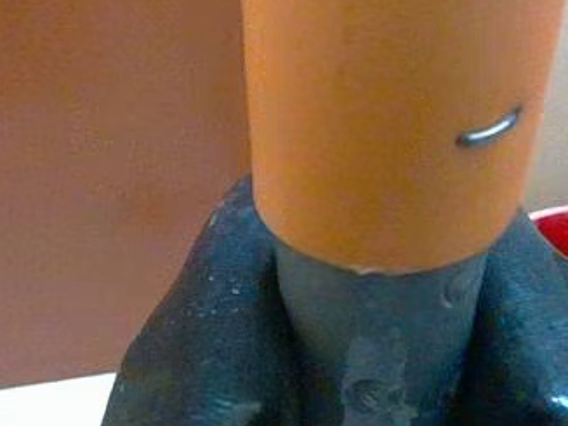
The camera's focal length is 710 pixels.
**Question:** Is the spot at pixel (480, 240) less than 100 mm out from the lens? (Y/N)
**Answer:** Y

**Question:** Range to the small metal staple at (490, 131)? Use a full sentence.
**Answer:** The small metal staple at (490, 131) appears at a camera distance of 6 cm.

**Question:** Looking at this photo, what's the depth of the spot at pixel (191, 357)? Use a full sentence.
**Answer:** The range from the camera to the spot at pixel (191, 357) is 6 cm.

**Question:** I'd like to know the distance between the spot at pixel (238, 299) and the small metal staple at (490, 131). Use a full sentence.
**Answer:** The spot at pixel (238, 299) and the small metal staple at (490, 131) are 3 cm apart.

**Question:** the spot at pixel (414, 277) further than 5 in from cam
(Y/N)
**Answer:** N

